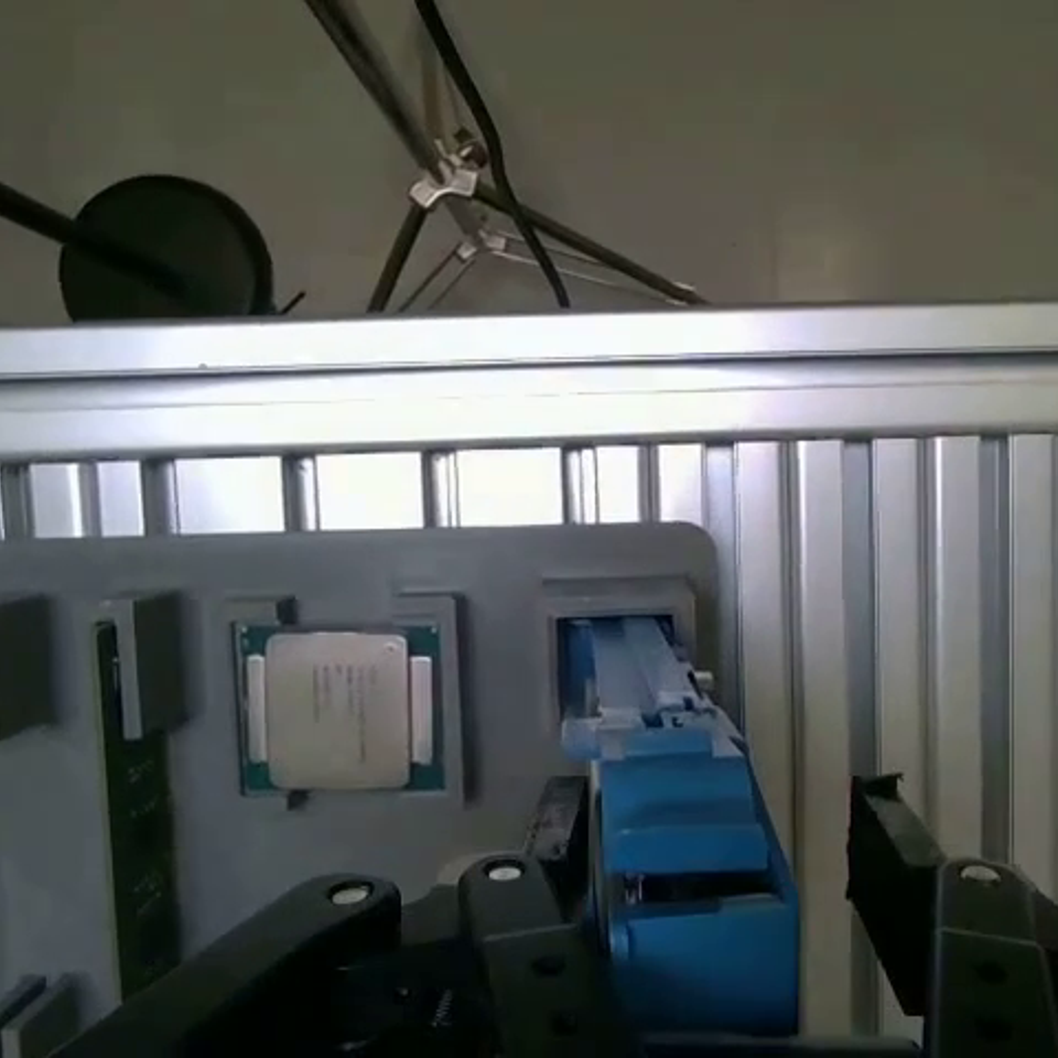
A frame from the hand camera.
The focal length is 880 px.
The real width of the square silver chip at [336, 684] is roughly 1.4in.
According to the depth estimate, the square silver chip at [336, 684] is 8.9in from the camera.
